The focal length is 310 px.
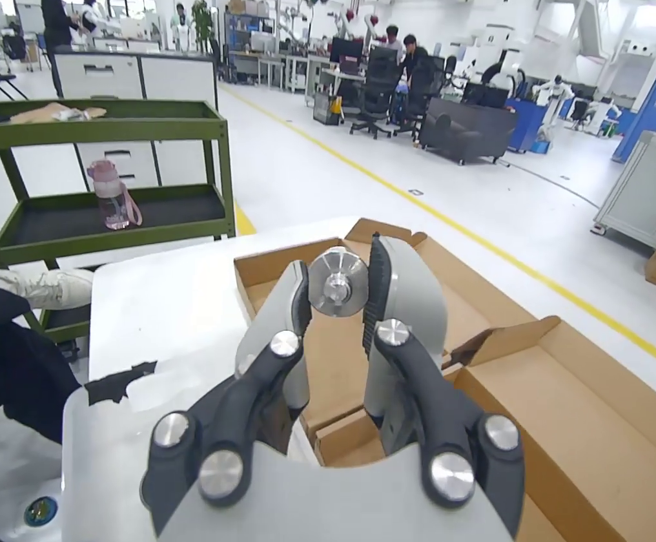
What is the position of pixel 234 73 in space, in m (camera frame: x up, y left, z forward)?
(3.521, 1.688, 5.426)

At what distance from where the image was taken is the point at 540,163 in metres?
3.78

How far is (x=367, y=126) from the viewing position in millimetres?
4030

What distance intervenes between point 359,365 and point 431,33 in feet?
23.42

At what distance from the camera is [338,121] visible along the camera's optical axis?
411.0 centimetres

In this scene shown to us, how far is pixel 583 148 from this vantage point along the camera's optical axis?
465.6 centimetres

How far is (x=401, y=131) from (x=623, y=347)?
12.019 ft

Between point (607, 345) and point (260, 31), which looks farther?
point (260, 31)

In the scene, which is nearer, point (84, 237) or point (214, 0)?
point (84, 237)

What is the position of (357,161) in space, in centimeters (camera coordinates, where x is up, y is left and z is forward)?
(108.1, -27.7, 299.2)

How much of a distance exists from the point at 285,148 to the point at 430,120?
1.78 metres

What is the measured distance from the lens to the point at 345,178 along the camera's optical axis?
260.8cm

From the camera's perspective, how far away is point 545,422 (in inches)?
13.38

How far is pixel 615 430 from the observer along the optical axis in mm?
359

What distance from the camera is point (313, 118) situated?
4286 millimetres

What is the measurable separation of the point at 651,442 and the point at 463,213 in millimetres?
2145

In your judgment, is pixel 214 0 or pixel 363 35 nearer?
pixel 363 35
